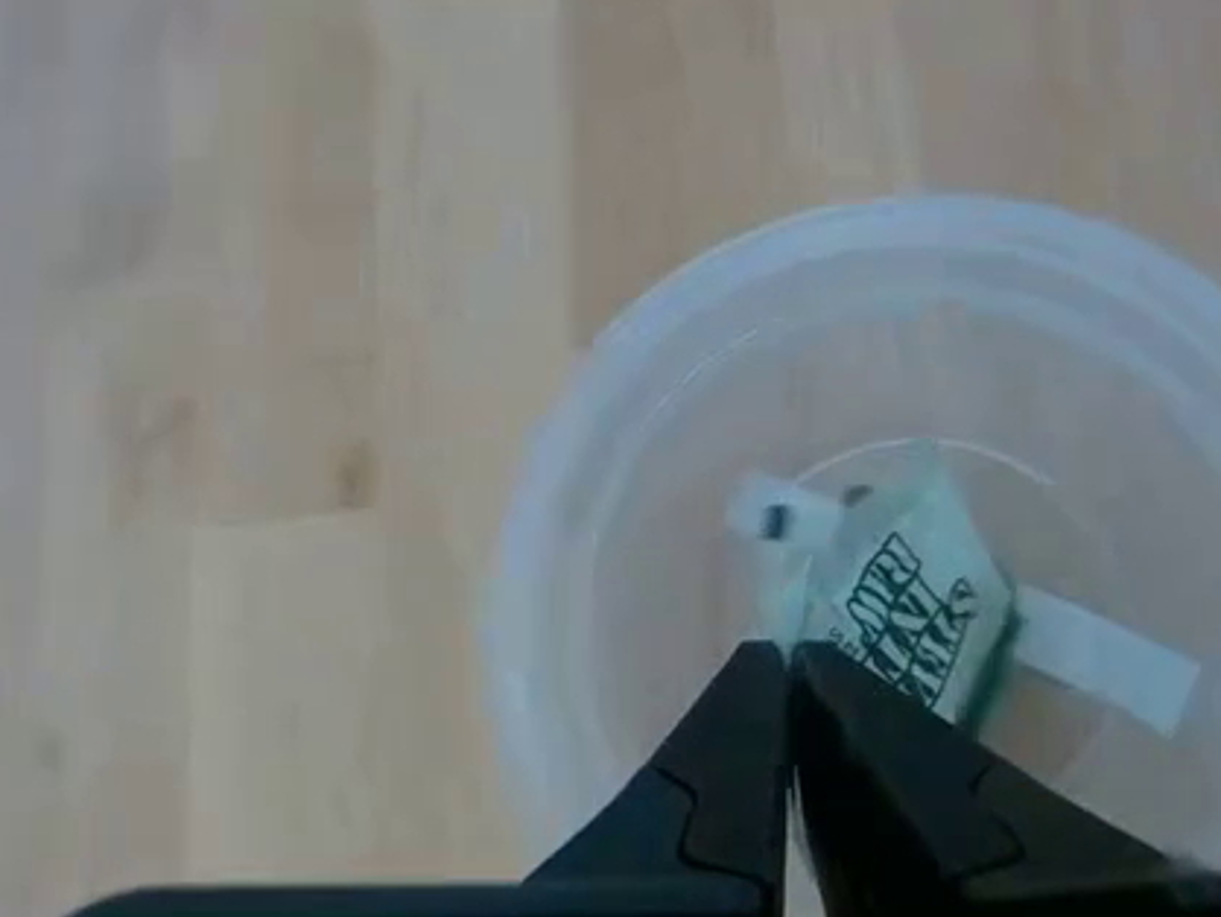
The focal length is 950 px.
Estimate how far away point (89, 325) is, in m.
0.235
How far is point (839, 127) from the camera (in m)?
0.185
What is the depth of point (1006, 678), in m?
0.162
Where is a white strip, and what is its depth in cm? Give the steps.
Position in the image: (1079, 646)
Opposite edges: (1027, 621), (1186, 701)
Size in pixels = sqrt((1186 - 1027)^2 + (701 - 621)^2) = 178 px
Actual size: about 2.8 cm
Depth = focal length * actual size / size in pixels = 950 * 2.8 / 178 = 14.9 cm
